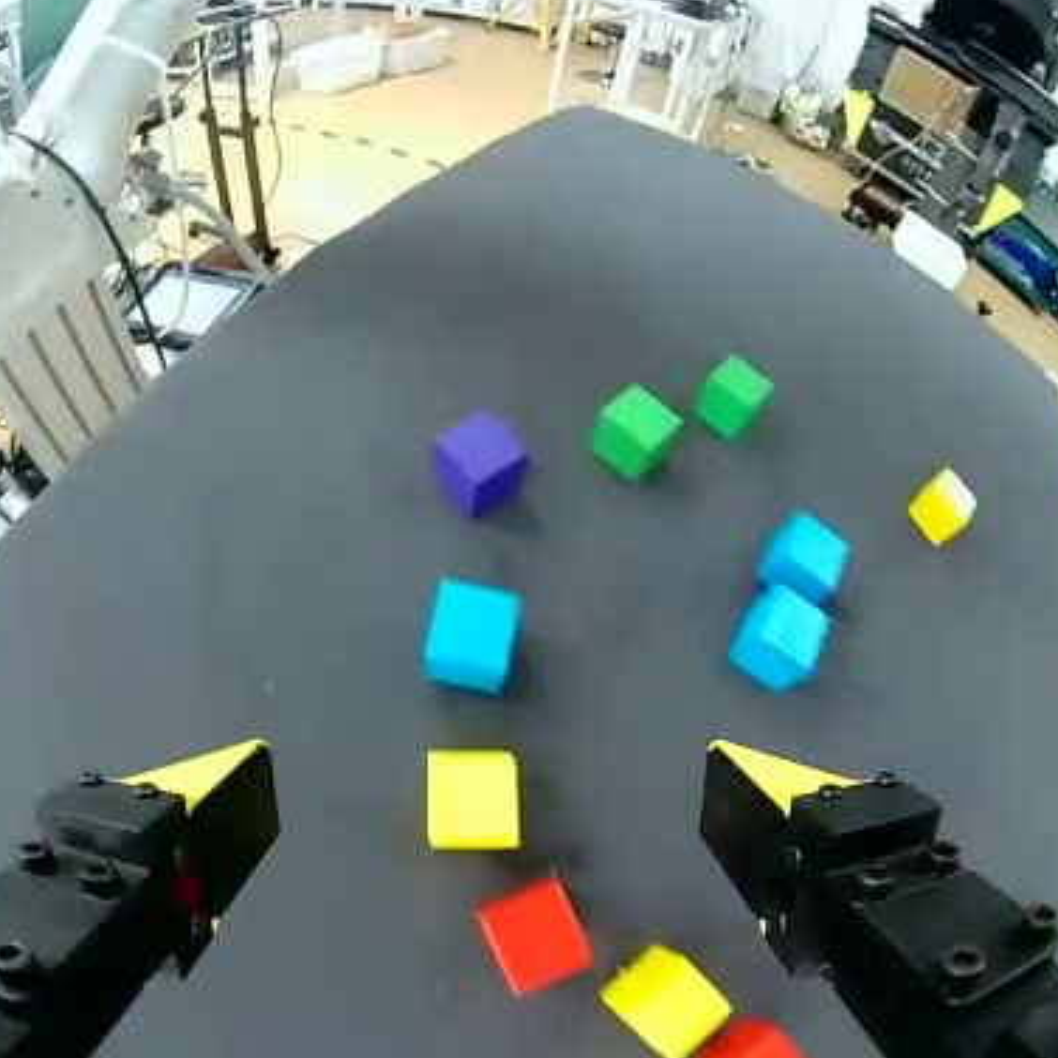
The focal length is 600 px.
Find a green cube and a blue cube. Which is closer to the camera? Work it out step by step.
Green cube: pixel (634, 437), depth ≈ 27.0 cm
Blue cube: pixel (476, 617), depth ≈ 21.4 cm
Comparison: 21.4 < 27.0
Closer to the camera: blue cube
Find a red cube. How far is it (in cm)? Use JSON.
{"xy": [533, 929], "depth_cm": 16.4}
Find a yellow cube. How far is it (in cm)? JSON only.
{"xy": [665, 997], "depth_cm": 15.5}
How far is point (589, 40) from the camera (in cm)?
282.8
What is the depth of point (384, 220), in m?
0.376
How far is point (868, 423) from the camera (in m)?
0.347
